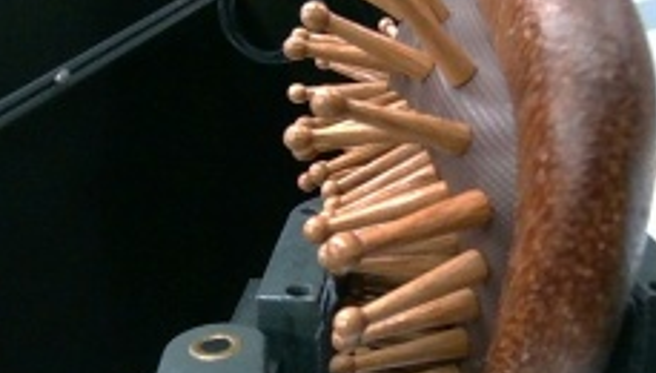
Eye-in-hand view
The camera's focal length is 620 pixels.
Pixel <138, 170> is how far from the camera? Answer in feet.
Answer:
4.5 feet
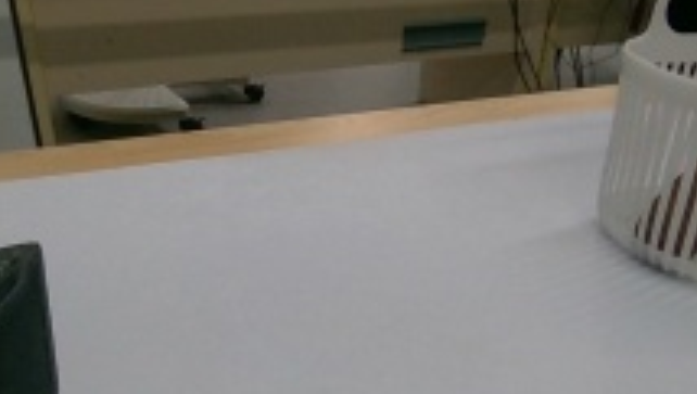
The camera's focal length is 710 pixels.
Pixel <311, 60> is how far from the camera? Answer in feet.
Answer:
5.1 feet
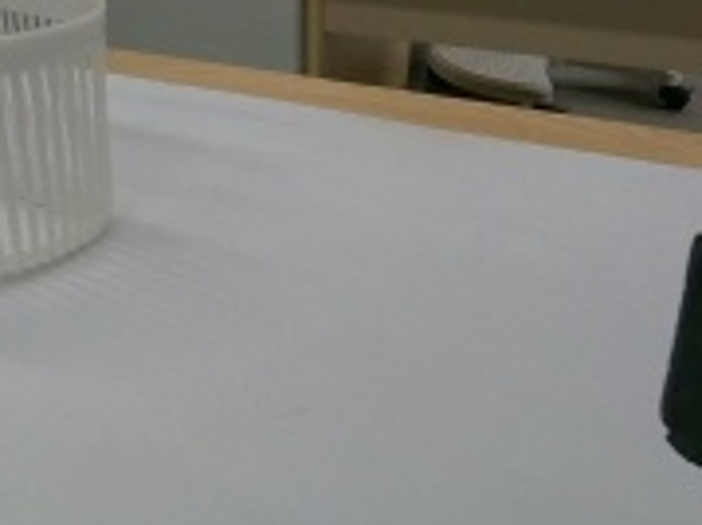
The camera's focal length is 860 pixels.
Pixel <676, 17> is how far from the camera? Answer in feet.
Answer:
4.4 feet
